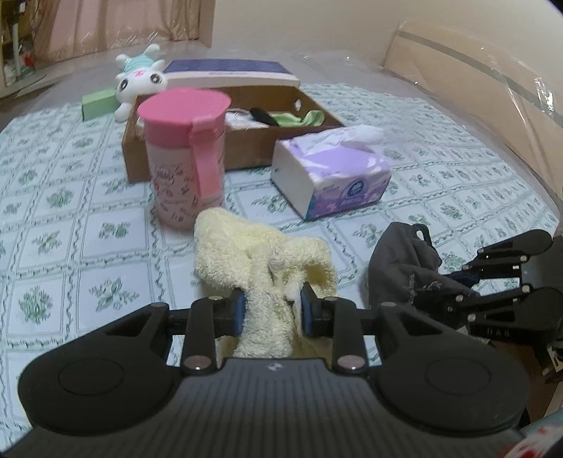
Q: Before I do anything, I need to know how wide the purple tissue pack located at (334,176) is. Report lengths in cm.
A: 10.8 centimeters.
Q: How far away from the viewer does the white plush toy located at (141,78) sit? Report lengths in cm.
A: 44.9 centimeters.
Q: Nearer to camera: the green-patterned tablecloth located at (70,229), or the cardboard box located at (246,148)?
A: The green-patterned tablecloth.
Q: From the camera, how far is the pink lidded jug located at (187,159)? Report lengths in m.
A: 0.229 meters.
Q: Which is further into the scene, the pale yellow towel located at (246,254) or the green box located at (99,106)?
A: The green box.
